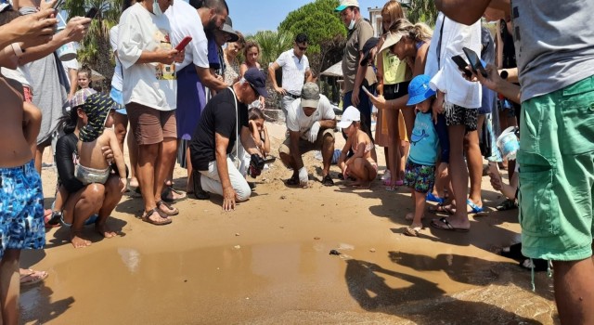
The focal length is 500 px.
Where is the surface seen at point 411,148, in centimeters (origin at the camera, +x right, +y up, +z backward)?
(95, 12, -412)

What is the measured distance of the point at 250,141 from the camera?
223 inches

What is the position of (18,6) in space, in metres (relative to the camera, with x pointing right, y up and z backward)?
(-2.16, 1.20, -3.84)

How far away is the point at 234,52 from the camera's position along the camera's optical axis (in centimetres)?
750

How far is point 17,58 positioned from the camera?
7.85 feet

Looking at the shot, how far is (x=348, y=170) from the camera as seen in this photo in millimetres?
5922

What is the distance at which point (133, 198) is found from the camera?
5.20 m

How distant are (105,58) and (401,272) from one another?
82.5ft

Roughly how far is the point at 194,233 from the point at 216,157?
0.99 meters

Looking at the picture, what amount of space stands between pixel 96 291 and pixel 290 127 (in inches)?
134

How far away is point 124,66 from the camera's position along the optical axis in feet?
13.9

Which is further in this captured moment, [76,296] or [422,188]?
[422,188]

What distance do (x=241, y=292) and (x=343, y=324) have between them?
2.48 ft

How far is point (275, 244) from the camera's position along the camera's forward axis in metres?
3.89

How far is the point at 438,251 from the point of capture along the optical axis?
363 cm

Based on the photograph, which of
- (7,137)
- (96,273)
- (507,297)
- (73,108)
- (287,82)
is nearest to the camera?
(7,137)

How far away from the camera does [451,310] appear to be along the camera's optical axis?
2621mm

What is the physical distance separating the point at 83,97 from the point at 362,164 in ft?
10.0

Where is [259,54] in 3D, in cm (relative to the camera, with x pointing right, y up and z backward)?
(-62, 178, -819)

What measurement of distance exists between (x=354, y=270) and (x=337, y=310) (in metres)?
0.63

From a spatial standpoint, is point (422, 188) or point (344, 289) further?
point (422, 188)

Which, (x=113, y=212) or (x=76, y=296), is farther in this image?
(x=113, y=212)

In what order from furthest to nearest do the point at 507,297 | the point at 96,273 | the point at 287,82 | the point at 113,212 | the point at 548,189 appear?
the point at 287,82
the point at 113,212
the point at 96,273
the point at 507,297
the point at 548,189
